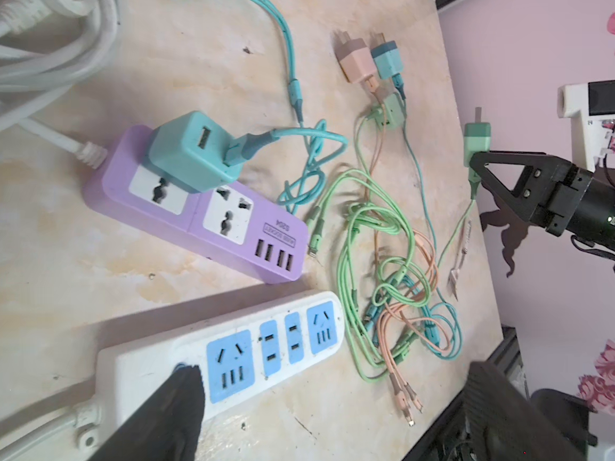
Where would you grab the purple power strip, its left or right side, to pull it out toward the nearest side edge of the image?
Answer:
left
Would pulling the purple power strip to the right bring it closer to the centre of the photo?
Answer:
yes
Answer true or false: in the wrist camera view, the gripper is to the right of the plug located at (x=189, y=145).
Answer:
true
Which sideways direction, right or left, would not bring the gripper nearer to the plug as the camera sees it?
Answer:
right
